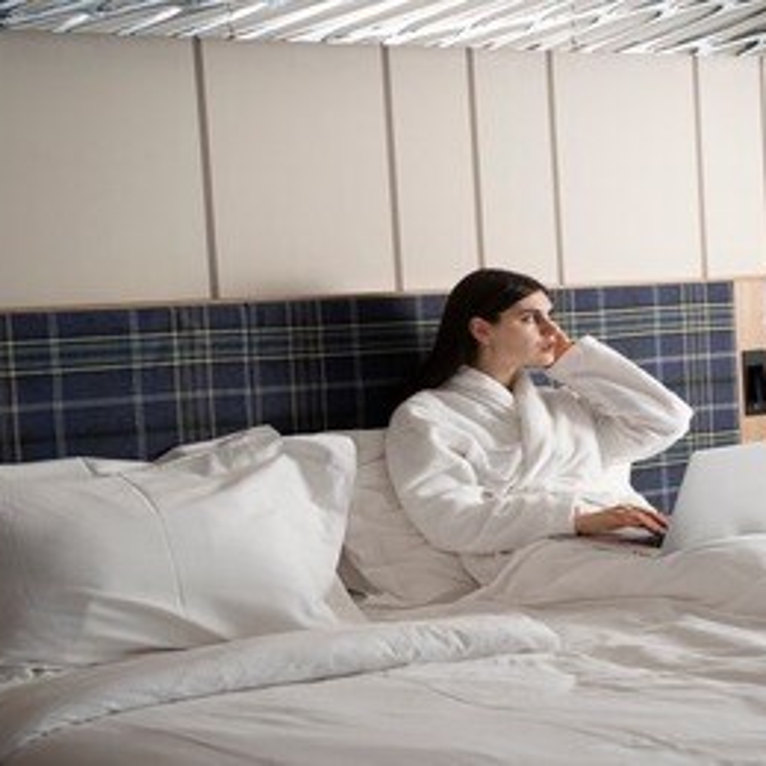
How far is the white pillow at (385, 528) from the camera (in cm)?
346.5
